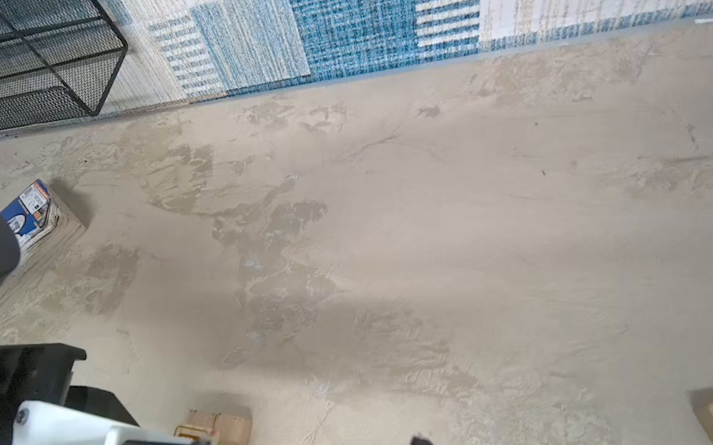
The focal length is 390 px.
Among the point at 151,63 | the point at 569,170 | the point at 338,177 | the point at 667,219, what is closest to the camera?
the point at 667,219

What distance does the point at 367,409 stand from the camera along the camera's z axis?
0.283 m

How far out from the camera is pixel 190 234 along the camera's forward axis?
1.354 feet

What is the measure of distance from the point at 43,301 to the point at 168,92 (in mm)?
325

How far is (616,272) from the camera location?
12.08 inches

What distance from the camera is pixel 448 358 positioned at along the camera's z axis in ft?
0.962

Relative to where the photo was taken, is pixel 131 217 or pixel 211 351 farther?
pixel 131 217

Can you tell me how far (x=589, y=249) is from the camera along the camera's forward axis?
320mm

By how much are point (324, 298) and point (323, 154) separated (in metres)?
0.164

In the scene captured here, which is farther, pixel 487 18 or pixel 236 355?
pixel 487 18

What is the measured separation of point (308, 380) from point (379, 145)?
0.236m

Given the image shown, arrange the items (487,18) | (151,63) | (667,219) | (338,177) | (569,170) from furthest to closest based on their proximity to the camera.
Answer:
1. (151,63)
2. (487,18)
3. (338,177)
4. (569,170)
5. (667,219)

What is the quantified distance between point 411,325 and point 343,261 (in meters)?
0.082

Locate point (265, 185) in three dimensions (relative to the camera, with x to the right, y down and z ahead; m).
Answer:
(-0.102, -0.037, 0.429)

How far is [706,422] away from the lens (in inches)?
9.63

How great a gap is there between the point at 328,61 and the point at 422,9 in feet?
0.417

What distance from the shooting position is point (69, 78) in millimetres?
544

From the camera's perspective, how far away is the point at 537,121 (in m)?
0.400

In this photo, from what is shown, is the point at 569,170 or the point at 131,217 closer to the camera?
the point at 569,170

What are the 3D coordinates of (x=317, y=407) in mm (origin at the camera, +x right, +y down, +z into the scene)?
(-31, 131, 289)

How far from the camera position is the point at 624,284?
0.301m

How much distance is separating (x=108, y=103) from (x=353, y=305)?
540mm

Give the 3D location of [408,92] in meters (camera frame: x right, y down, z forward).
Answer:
(0.055, -0.136, 0.462)
